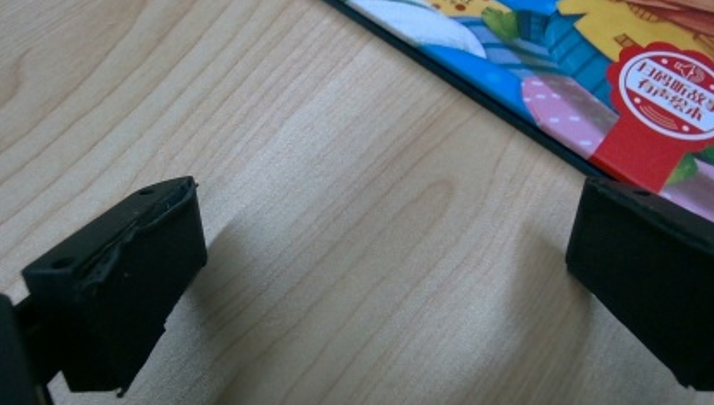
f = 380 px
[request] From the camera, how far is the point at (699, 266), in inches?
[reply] 2 inches
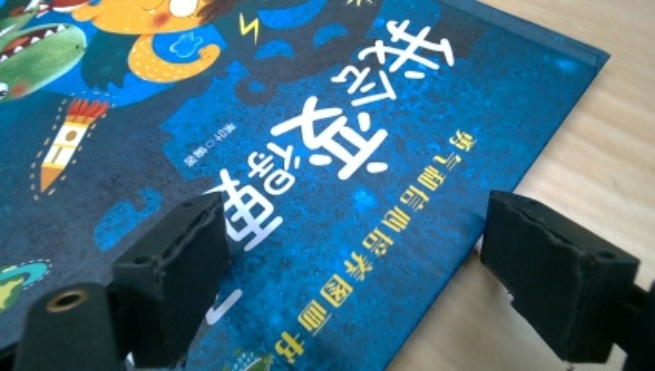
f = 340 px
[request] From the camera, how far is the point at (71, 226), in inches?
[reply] 4 inches
